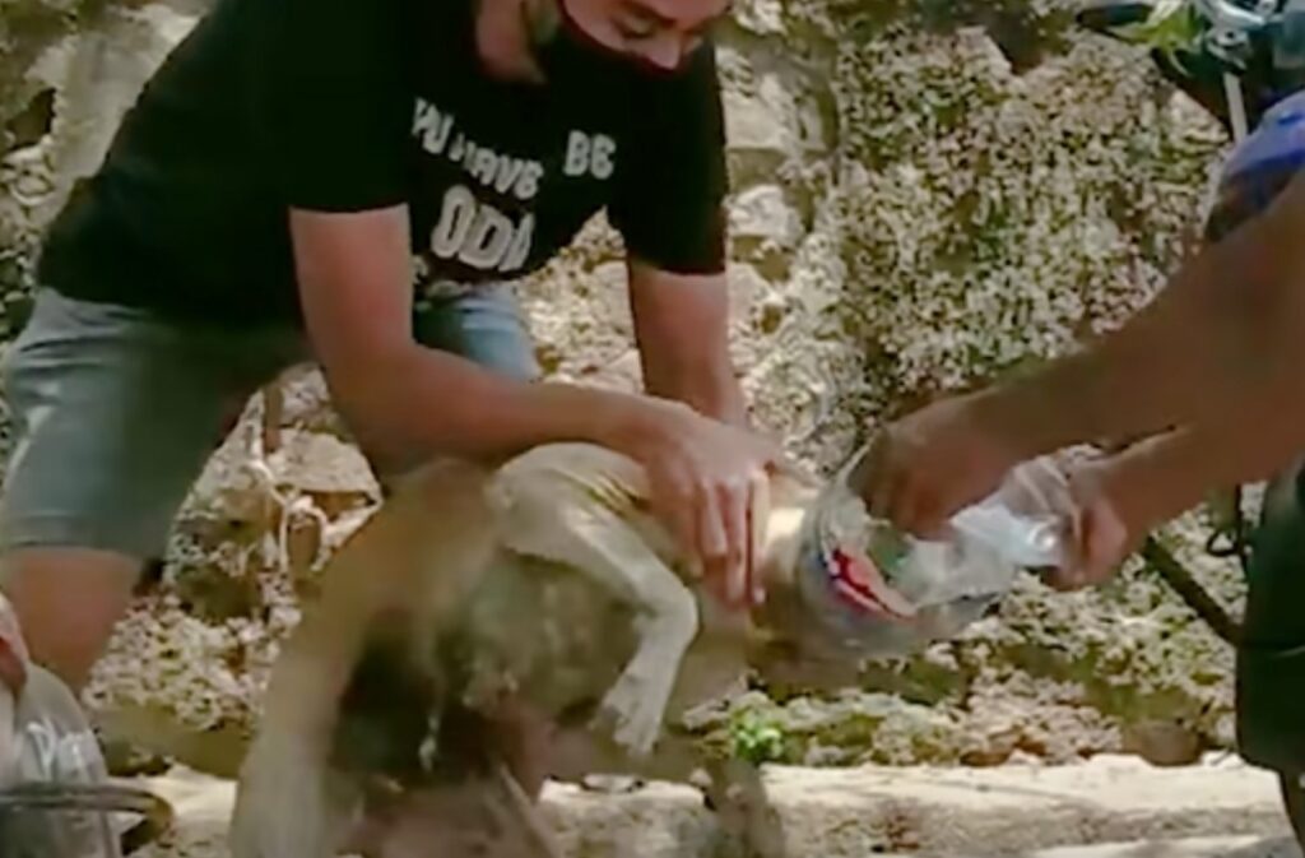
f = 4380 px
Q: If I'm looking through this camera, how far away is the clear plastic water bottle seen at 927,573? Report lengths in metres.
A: 4.130 m.
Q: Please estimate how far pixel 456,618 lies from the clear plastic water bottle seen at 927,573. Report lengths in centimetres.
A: 56.5 cm.
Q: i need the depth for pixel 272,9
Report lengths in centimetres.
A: 446.4 cm.
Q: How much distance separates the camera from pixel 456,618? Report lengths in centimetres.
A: 445.6 cm.
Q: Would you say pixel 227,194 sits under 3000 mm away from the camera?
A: No.
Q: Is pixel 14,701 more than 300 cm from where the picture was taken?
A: Yes.
